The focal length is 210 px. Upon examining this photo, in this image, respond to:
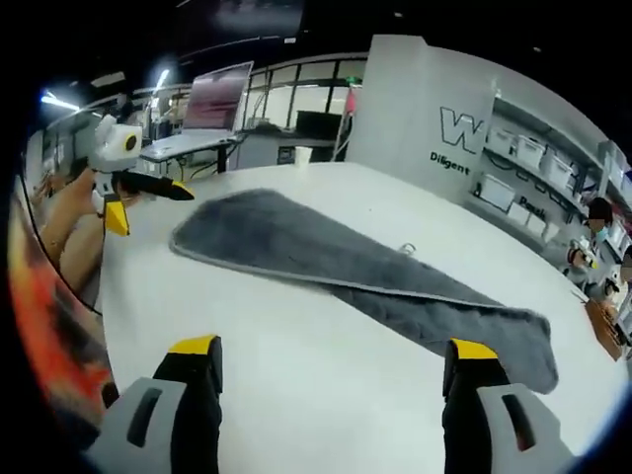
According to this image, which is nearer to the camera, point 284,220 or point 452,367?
point 452,367

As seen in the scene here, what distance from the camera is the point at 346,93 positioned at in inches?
119.71

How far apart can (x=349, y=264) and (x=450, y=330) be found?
0.564 ft

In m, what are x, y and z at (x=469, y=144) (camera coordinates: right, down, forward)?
(1.715, -1.206, 1.840)

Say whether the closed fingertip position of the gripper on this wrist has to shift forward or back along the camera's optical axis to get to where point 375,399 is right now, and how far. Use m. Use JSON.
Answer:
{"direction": "forward", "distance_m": 0.024}

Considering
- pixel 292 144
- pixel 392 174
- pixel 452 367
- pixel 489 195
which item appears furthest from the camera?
pixel 392 174

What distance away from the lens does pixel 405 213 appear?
0.577 m

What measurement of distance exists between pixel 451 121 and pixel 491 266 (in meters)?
2.408

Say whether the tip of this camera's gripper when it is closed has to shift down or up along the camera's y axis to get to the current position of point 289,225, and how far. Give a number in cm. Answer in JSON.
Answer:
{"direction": "up", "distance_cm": 9.1}

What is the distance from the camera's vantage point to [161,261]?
0.242 meters

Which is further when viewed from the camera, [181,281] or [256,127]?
[256,127]

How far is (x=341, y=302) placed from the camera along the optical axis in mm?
254

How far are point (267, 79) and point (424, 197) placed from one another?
214.82 inches

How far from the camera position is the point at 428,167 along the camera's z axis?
7.488ft

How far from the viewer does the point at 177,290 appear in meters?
0.210

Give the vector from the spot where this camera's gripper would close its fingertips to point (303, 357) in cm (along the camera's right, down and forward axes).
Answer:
(-3.2, 5.4, 5.4)

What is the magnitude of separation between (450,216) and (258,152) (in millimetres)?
2097

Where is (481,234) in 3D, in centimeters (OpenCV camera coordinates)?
(55.8, -4.1, 59.7)

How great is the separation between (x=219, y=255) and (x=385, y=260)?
25.3cm

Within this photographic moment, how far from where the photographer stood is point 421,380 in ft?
0.557

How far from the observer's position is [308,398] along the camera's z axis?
0.482ft

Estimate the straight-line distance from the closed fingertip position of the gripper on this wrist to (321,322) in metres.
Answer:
0.101

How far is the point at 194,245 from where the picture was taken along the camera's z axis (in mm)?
277

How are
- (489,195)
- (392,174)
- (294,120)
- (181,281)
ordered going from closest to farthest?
(181,281)
(489,195)
(392,174)
(294,120)

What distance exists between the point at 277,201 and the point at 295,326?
1.012 feet

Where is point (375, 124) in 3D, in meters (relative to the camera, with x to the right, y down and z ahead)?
(0.669, -1.611, 2.397)

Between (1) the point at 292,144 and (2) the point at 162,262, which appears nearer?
(2) the point at 162,262
